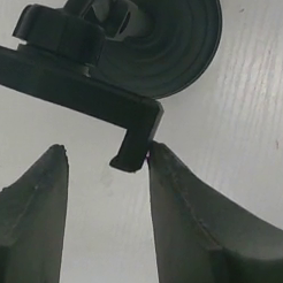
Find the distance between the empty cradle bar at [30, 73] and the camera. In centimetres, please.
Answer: 13.0 cm
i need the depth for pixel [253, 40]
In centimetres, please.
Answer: 32.5 cm
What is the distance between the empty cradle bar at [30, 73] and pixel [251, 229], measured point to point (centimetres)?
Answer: 7.9 cm
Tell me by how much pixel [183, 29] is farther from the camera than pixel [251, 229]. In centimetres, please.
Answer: 23.0 cm
